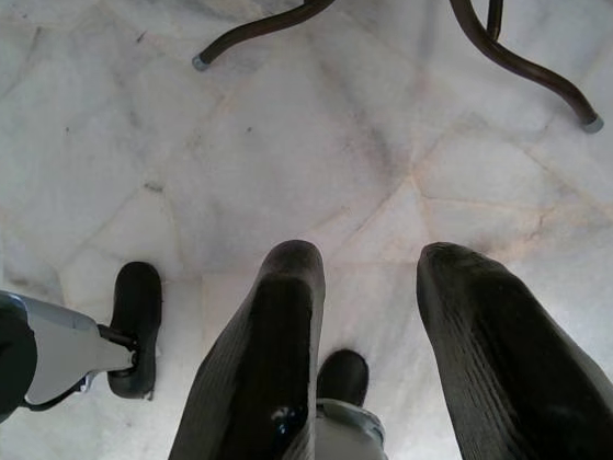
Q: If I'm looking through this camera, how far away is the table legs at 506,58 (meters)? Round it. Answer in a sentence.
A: The distance from the camera to the table legs at 506,58 is 0.59 m.
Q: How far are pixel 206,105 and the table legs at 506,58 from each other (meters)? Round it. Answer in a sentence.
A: The distance of pixel 206,105 from the table legs at 506,58 is about 0.47 m.
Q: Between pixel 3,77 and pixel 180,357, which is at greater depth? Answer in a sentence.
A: Between pixel 3,77 and pixel 180,357, the greater distance from the camera belongs to pixel 3,77.
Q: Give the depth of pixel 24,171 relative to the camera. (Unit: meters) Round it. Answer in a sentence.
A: The camera sees pixel 24,171 at a depth of 0.76 m.
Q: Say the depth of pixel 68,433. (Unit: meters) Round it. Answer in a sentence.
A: The range from the camera to pixel 68,433 is 0.67 m.
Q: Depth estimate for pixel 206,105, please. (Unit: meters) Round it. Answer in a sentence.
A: Pixel 206,105 lies at roughly 0.75 m from the camera.
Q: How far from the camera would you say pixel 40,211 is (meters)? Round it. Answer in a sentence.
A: The range from the camera to pixel 40,211 is 0.74 m.
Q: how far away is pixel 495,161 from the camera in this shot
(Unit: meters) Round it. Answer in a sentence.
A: The estimated depth of pixel 495,161 from the camera is 0.70 m.
